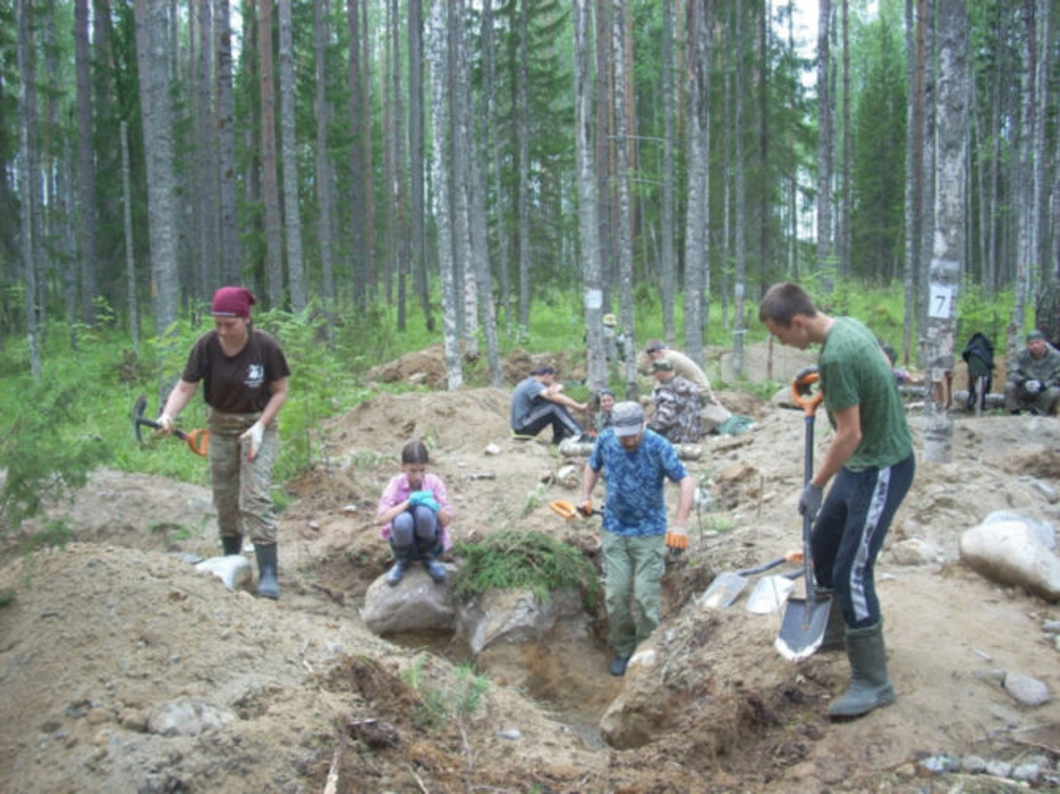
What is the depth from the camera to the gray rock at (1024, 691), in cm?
412.1
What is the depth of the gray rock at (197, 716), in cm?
360.4
